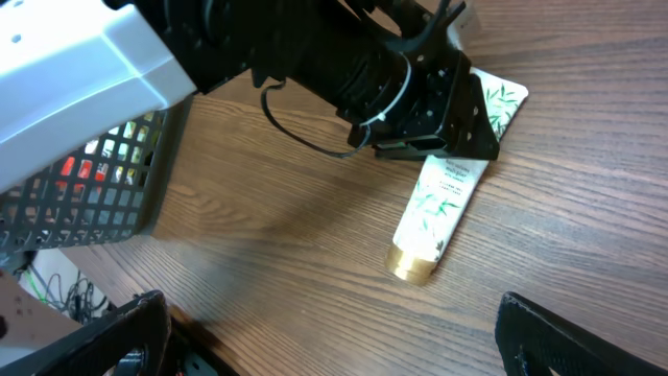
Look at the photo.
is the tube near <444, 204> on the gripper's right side yes
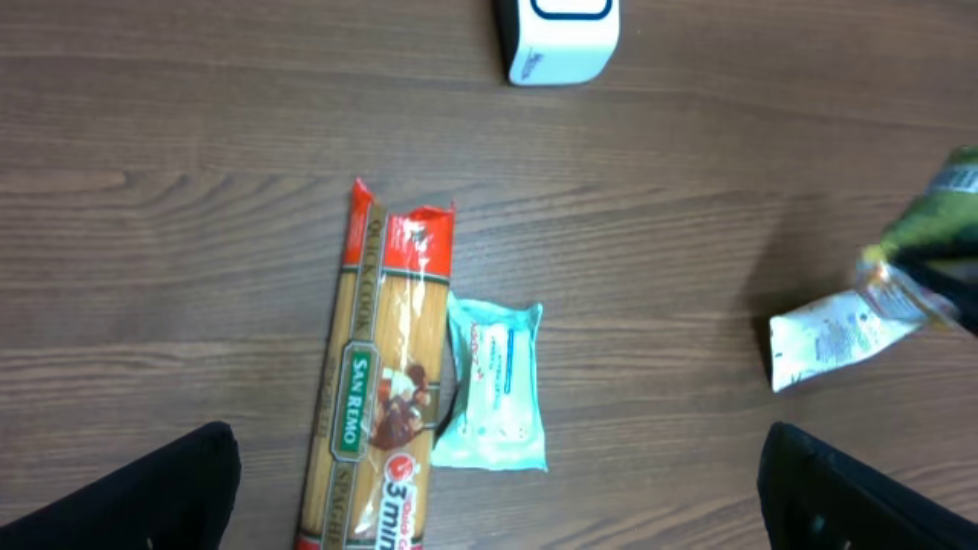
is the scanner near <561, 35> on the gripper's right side yes
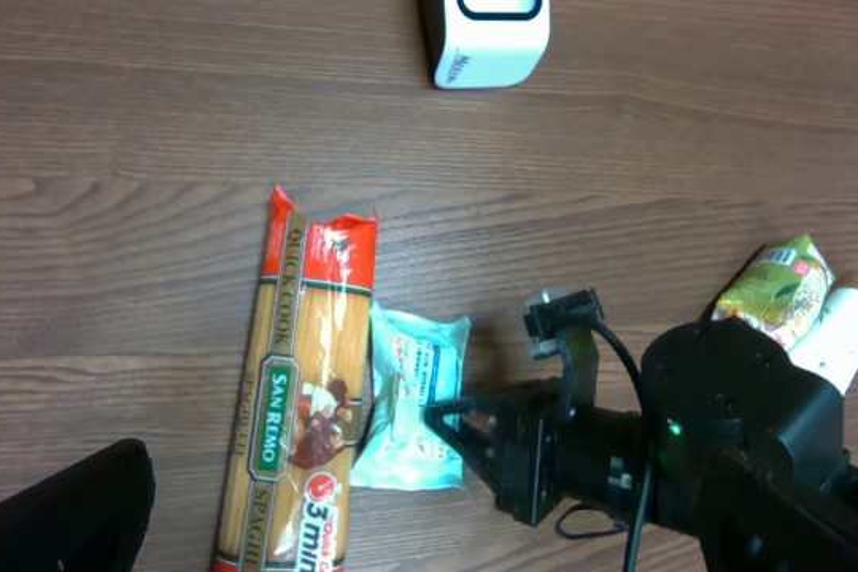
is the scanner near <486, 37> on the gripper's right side yes
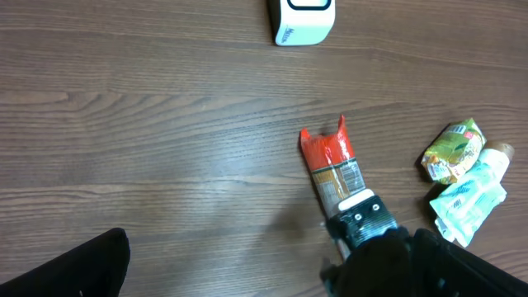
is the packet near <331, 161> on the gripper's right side yes
